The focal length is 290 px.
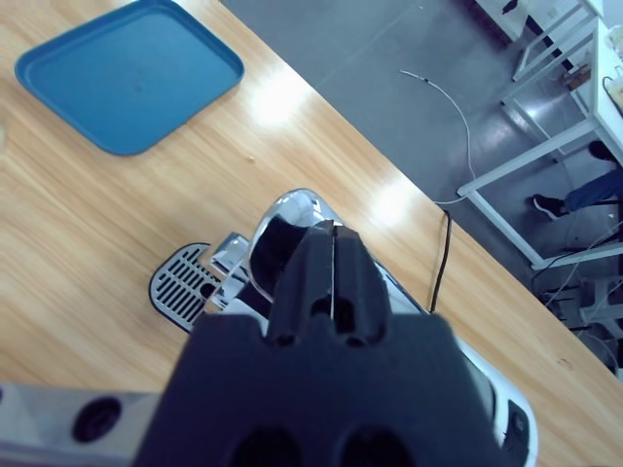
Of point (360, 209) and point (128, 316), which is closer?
point (128, 316)

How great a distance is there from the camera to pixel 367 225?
0.443 m

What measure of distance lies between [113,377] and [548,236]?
103.11 inches

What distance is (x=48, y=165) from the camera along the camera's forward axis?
289 millimetres

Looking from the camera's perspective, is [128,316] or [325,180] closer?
[128,316]

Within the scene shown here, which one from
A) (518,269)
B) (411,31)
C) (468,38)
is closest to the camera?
(518,269)

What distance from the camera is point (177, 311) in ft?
0.936

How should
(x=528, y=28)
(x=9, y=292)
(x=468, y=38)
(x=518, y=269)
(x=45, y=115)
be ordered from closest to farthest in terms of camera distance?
(x=9, y=292), (x=45, y=115), (x=518, y=269), (x=468, y=38), (x=528, y=28)

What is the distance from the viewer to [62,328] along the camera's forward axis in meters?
0.259

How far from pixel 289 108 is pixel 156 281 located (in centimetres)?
31.5

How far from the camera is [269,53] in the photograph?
45.8cm

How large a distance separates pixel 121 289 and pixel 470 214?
188.7 centimetres

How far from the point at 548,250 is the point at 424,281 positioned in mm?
2153

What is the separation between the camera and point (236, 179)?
0.373 metres

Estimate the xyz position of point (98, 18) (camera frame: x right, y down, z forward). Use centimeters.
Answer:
(-27.9, -29.0, 35.2)

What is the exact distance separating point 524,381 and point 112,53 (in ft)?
2.554

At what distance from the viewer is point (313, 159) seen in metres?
0.436

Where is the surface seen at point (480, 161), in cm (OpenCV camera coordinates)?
(111.2, -60.0, 199.7)

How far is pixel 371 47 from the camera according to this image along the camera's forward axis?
184.7cm

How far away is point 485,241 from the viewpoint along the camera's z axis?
176.0 cm

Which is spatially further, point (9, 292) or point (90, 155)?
point (90, 155)

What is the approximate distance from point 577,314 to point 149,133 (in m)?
2.450

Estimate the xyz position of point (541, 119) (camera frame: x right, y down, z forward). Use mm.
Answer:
(1968, -1140, 2528)
